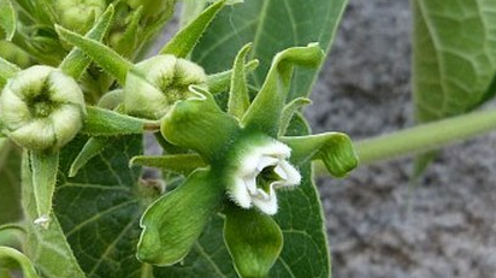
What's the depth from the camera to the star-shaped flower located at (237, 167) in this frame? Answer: ~6.0 inches
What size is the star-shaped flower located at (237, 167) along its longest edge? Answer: ~1.0 inches
